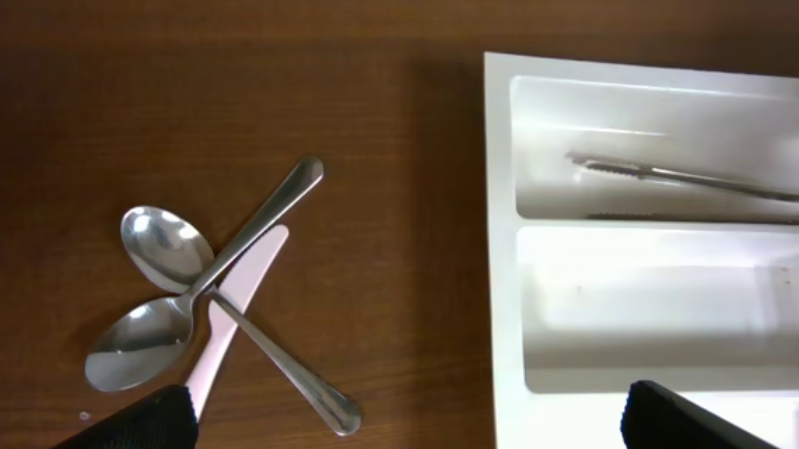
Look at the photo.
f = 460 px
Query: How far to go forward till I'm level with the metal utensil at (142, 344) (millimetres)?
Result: 143 mm
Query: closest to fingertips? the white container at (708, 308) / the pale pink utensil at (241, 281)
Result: the pale pink utensil
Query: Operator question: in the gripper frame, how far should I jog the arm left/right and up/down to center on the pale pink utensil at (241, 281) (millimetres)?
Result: left by 110 mm, then down by 76 mm
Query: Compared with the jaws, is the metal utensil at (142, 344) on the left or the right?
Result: left
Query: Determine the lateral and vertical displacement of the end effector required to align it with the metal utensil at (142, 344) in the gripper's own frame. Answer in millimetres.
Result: left by 159 mm, then down by 96 mm
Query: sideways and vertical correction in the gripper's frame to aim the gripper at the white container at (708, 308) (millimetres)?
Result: right by 214 mm, then down by 111 mm
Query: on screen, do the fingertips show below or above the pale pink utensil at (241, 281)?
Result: below
